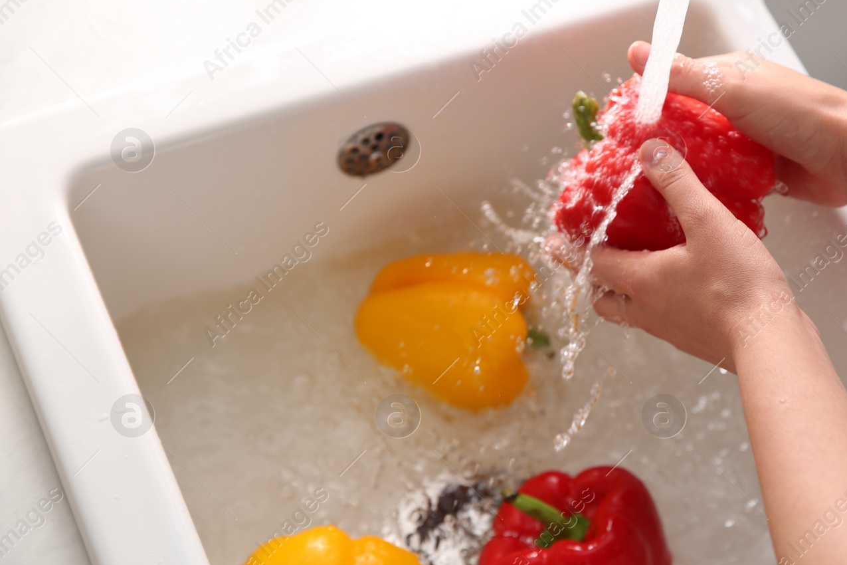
Query: need width of the red bell pepper in sink at (643,201)
Result: 77 mm
Query: How wide should I open the fingers to get around the yellow bell pepper at (452,326)?
Result: 76 mm
Query: Need depth of the drain strainer at (373,149) from the camera.
Result: 552 mm
